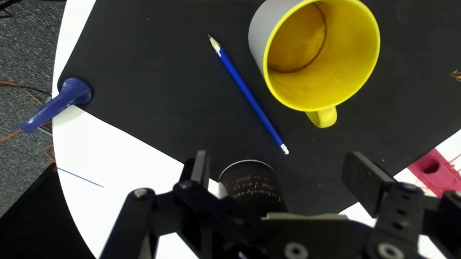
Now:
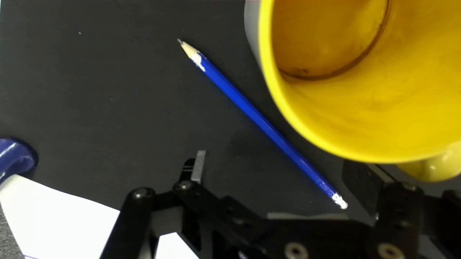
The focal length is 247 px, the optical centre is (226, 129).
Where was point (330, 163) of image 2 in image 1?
[282, 124]
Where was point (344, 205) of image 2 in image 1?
[287, 152]
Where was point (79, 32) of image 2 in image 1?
[147, 19]
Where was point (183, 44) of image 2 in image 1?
[210, 38]
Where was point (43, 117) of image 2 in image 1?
[106, 68]
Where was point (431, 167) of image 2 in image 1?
[323, 120]
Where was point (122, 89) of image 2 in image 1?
[166, 58]
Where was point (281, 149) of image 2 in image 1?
[256, 111]
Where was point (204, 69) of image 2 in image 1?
[220, 56]
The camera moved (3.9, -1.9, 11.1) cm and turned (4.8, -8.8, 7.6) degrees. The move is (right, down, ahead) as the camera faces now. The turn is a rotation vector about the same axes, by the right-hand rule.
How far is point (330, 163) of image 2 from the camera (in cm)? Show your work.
In image 1: (282, 124)
Lens distortion: small
Corrected for the turn = (282, 124) rotated by (-4.8, 8.8, -7.6) degrees = (324, 135)
Parallax in y = 135 - 163 = -28 px
Pixels from centre = 135 - 129 = 6 px
Depth = (focal length · move down - pixels from centre · move ahead) / parallax = (247 · (-1.9) - 6 · 11.1) / (-28) = (-469.3 - 66.6) / (-28) = -535.9 / (-28) = 19.1 cm
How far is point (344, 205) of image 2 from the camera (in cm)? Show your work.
In image 1: (287, 152)
Lens distortion: small
Corrected for the turn = (287, 152) rotated by (-4.8, 8.8, -7.6) degrees = (334, 163)
Parallax in y = 163 - 205 = -42 px
Pixels from centre = 163 - 129 = 34 px
Depth = (focal length · move down - pixels from centre · move ahead) / parallax = (247 · (-1.9) - 34 · 11.1) / (-42) = (-469.3 - 377.4) / (-42) = -846.7 / (-42) = 20.2 cm
